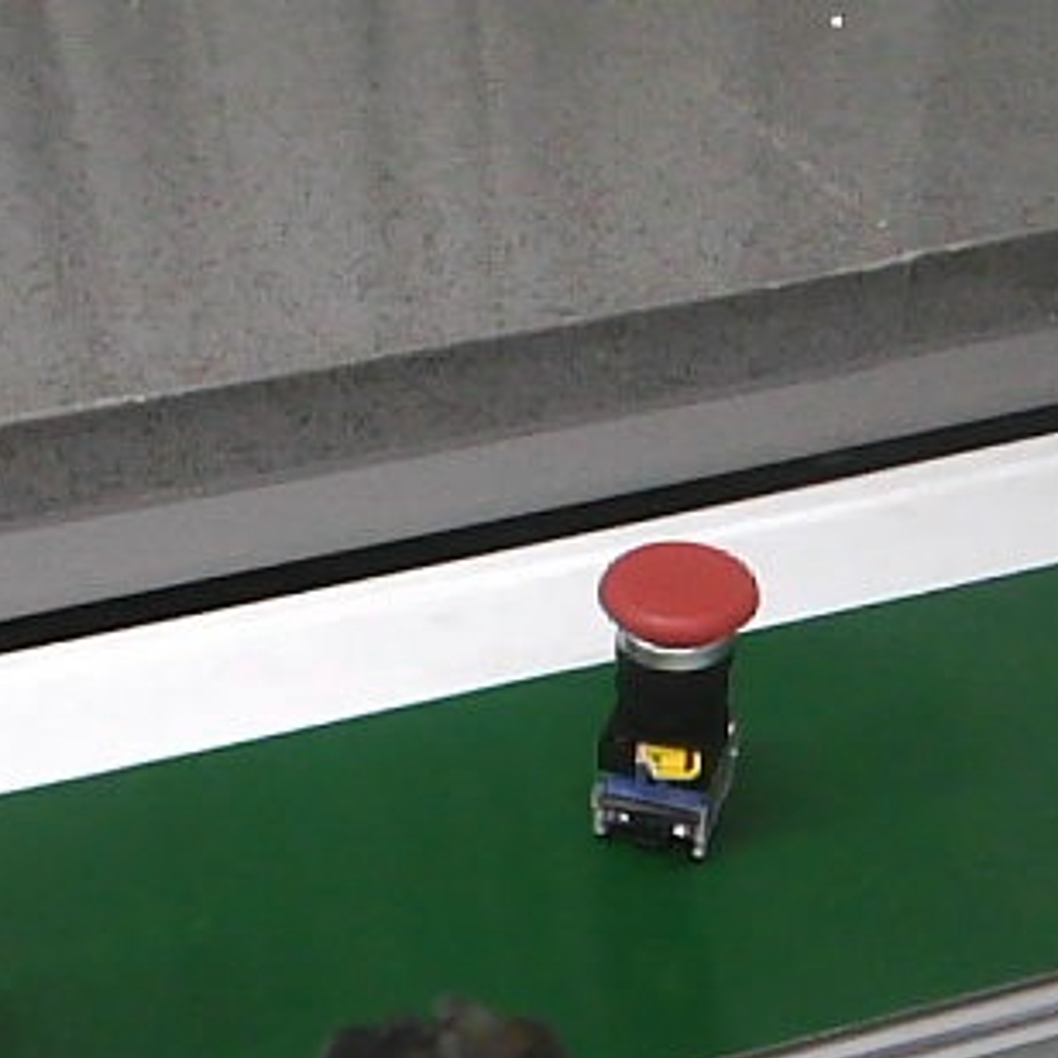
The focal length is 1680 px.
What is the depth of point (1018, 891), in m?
0.420
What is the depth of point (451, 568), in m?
0.662
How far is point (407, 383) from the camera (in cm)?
60.8
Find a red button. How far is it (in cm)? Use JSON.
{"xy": [671, 592], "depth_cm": 39.6}
